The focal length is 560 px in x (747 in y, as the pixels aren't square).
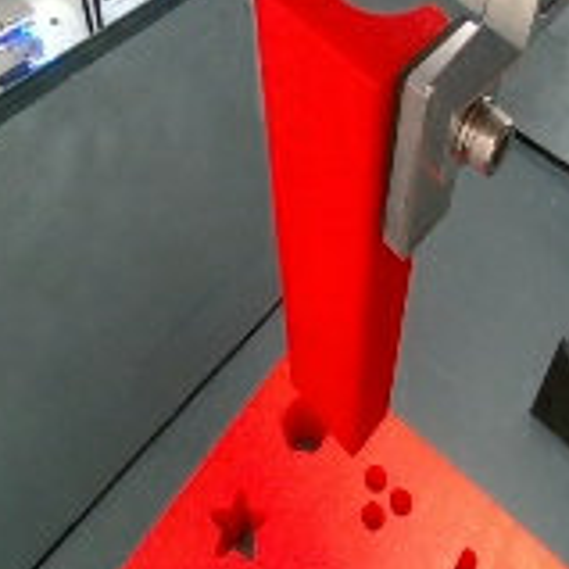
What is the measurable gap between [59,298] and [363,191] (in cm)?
33.8

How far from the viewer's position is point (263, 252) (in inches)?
19.71

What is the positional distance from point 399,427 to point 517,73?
376 mm

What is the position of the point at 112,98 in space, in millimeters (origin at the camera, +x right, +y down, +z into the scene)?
(-132, -108, 436)

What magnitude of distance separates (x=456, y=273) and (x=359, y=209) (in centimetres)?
41.1

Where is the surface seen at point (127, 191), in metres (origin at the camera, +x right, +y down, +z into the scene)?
(-0.122, -0.054, 0.441)

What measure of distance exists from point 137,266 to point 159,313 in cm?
3.3

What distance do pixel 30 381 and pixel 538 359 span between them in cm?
40.6

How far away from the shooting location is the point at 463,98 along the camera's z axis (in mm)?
110

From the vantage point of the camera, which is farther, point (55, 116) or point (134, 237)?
point (134, 237)

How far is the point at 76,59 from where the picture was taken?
0.432m

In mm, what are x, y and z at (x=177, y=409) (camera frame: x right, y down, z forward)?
(-87, 76, 462)

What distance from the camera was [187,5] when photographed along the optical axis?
46.6 centimetres

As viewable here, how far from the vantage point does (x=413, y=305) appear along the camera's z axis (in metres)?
0.508

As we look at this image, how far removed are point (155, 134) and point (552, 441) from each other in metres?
0.368

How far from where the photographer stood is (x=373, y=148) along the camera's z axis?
12.2 cm

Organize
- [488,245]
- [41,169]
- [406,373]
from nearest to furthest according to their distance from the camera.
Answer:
[41,169] → [406,373] → [488,245]

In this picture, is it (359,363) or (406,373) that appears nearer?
(359,363)

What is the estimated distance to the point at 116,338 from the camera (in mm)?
438

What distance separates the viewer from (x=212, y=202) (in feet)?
1.563

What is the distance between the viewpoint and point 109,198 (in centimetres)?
43.4

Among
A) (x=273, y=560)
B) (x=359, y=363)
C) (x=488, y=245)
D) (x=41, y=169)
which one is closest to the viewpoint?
(x=359, y=363)

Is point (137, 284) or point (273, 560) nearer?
point (273, 560)
